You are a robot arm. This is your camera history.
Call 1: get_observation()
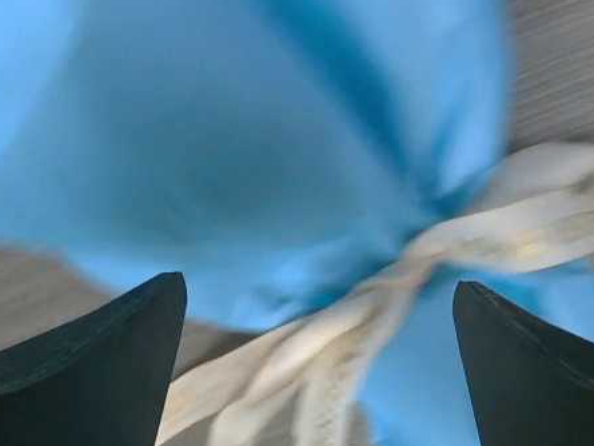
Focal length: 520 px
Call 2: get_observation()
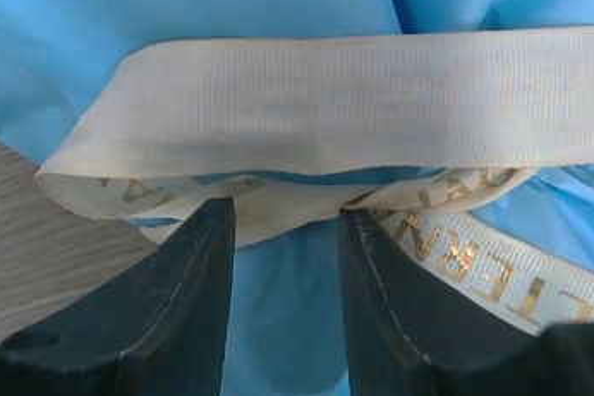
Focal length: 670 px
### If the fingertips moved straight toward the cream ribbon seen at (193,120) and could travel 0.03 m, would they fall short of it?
yes

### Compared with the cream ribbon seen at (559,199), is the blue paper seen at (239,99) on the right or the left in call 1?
left

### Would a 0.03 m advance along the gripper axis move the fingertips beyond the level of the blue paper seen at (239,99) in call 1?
no

